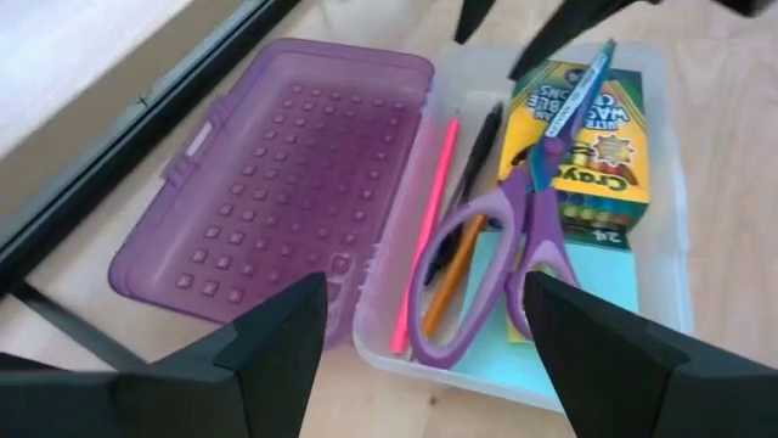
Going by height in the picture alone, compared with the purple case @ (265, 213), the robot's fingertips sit lower.
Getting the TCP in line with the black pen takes 2.1 in to the right and 1.0 in up.
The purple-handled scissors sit 3.4 in from the gripper's fingertips.
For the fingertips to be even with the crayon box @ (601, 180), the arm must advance 3.5 in.
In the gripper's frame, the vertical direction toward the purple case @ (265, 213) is down.
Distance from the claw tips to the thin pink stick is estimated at 6.7 in.
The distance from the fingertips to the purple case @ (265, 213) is 6.9 in.
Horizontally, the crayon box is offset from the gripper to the right.
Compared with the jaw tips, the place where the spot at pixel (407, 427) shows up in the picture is lower.
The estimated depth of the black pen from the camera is 9.9 in.
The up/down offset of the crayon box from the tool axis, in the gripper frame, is 0.4 in up.
